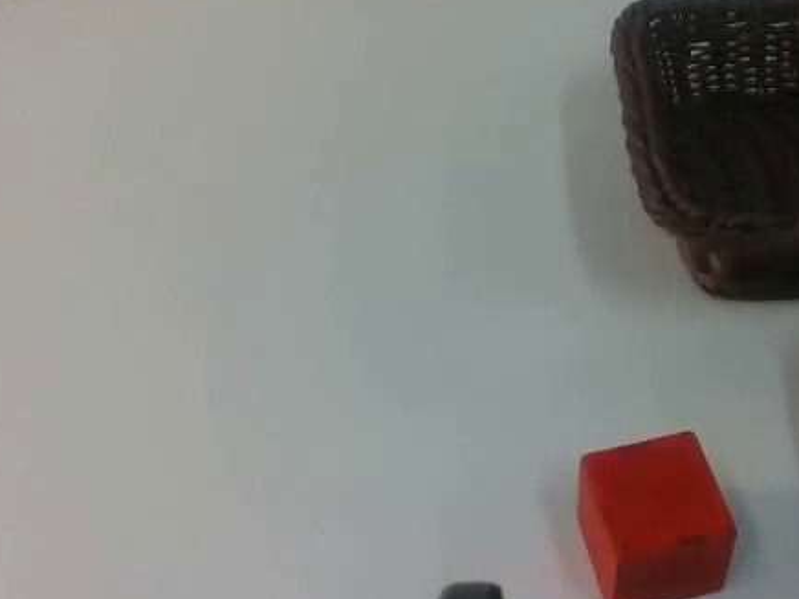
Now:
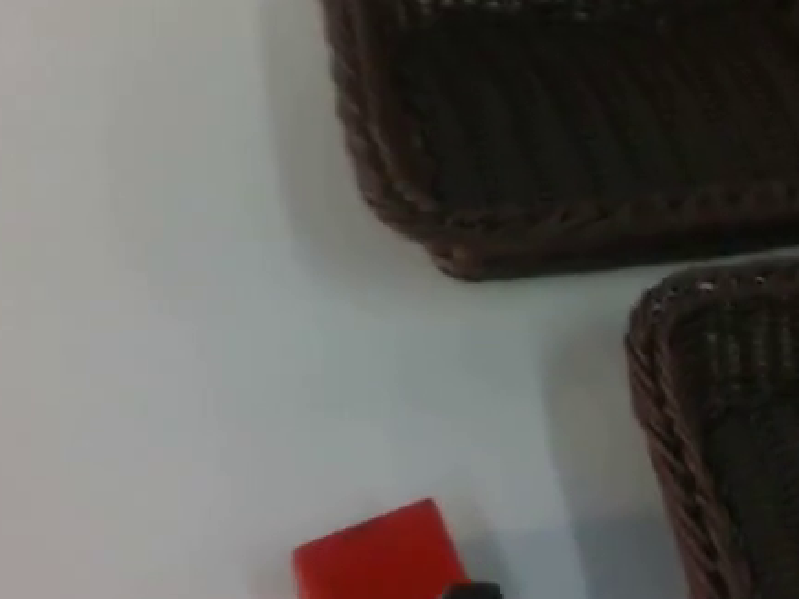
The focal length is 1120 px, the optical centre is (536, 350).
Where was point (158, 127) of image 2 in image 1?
[477, 179]
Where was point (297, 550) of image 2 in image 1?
[583, 457]
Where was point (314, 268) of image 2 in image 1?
[594, 283]
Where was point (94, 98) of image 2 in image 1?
[431, 157]
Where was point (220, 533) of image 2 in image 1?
[513, 468]
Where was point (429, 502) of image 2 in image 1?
[690, 434]
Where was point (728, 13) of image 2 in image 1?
out of view
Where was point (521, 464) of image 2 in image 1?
[763, 440]
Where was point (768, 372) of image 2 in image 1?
out of view
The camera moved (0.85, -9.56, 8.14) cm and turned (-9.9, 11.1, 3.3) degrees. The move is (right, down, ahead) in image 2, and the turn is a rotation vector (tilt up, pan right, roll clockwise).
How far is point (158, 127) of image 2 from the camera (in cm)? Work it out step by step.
Same point in image 1: (477, 179)
Lens distortion: small
With the camera's turn undone = (477, 179) rotated by (9.9, -11.1, -3.3) degrees = (230, -25)
Shift in y = -25 - 127 = -152 px
Pixels from centre = -25 - 350 = -375 px
Depth = (focal length · move down - pixels from centre · move ahead) / shift = (1120 · (-9.56) - (-375) · 8.14) / (-152) = (-10707.2 - (-3052.5)) / (-152) = -7654.7 / (-152) = 50.4 cm
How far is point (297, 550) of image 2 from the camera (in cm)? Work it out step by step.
Same point in image 1: (583, 457)
Lens distortion: small
With the camera's turn undone = (583, 457) rotated by (9.9, -11.1, -3.3) degrees = (365, 266)
Shift in y = 266 - 550 = -284 px
Pixels from centre = 266 - 350 = -84 px
Depth = (focal length · move down - pixels from centre · move ahead) / shift = (1120 · (-9.56) - (-84) · 8.14) / (-284) = (-10707.2 - (-683.76)) / (-284) = -10023.44 / (-284) = 35.3 cm
